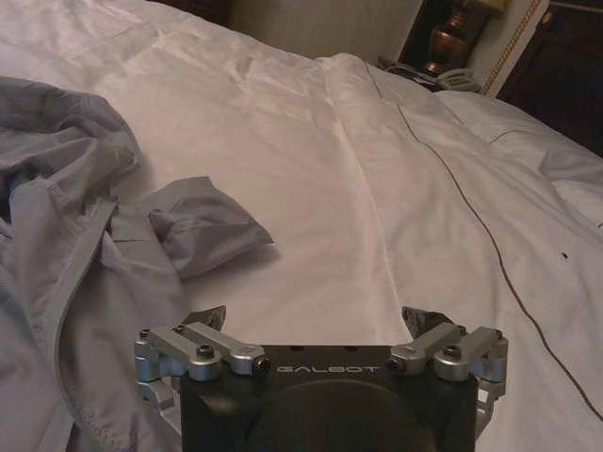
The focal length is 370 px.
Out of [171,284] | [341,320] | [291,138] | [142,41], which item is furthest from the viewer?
[142,41]

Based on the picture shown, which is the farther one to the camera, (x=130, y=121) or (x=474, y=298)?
(x=130, y=121)

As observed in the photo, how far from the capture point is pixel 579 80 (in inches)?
59.79

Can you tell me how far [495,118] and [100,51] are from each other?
4.553ft

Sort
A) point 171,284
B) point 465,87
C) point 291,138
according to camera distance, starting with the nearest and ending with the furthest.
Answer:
point 171,284, point 291,138, point 465,87

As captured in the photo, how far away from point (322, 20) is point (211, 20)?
1.079 m

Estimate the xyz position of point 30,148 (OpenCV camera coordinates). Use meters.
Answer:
(-0.309, -0.094, 0.424)

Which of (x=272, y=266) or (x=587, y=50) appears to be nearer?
(x=272, y=266)

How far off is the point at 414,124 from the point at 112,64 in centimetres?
74.4

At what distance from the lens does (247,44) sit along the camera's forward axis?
4.796ft

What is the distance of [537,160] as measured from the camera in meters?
1.175

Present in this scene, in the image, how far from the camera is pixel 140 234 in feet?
1.264

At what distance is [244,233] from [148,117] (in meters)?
0.393

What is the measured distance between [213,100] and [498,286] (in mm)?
686

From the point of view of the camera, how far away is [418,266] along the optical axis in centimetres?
49.9

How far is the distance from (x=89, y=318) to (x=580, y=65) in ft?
6.478

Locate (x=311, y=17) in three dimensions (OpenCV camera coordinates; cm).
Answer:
(13.1, -191.6, 331.2)

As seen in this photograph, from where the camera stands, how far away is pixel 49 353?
0.263 m

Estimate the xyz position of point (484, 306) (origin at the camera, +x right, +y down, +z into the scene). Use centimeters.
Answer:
(23.8, 9.9, 46.5)

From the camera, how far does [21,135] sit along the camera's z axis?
45.8 cm

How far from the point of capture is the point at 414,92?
4.639ft

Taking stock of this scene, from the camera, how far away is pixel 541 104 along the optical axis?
1695mm

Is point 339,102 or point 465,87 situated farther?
point 465,87
